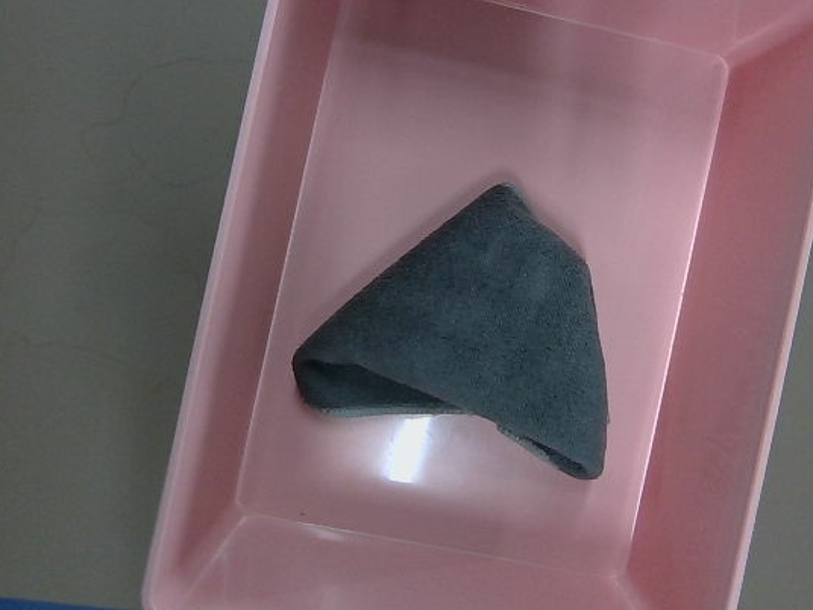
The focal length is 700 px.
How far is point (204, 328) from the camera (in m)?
0.282
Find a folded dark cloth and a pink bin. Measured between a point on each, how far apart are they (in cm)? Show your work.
Folded dark cloth: at (483, 328), depth ≈ 36.5 cm
Pink bin: at (231, 389), depth ≈ 33.5 cm
Gap across the image ≈ 12.3 cm
Depth gap = 36.5 − 33.5 = 3.0 cm
Straight-line distance = √(gap across the image² + depth gap²) = √(12.3² + 3.0²) = 12.7 cm
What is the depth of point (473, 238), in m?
0.376
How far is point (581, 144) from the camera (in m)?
0.400
